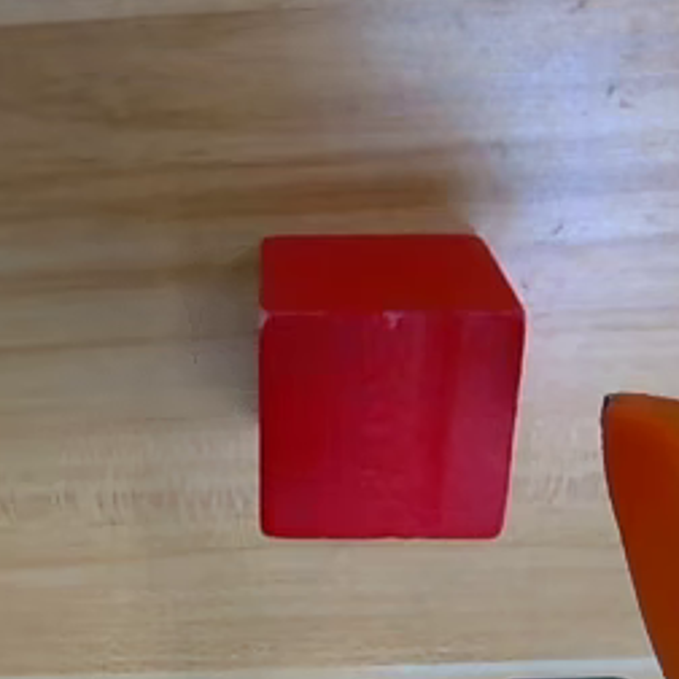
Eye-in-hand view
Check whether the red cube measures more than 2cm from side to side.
yes
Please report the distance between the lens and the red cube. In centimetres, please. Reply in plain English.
15.6cm from the camera.
